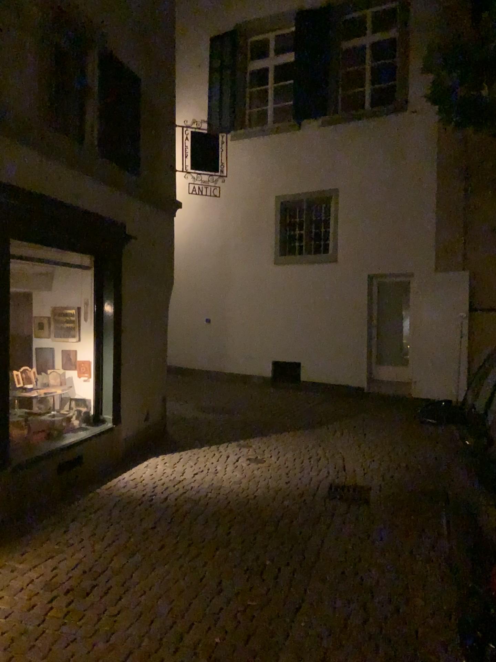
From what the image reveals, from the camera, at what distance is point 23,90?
4.02 meters

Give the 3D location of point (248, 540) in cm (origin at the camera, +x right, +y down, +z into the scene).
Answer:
(1, 152, 387)

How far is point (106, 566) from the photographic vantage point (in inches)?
133

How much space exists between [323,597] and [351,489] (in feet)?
6.20

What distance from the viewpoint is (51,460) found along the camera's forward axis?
4.54 metres

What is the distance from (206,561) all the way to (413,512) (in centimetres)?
183

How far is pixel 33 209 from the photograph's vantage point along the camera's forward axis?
4234 mm

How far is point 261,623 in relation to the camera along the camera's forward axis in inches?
112

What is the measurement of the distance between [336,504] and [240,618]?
188cm

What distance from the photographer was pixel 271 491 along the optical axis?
478 cm

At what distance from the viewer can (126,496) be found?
14.7 feet

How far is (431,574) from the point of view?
3404 mm

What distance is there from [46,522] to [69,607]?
1164 millimetres

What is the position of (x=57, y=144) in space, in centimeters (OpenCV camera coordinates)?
(-154, -145, 447)

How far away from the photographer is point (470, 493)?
7.09ft

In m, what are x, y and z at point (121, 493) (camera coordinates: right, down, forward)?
(-1.04, 1.40, 4.54)
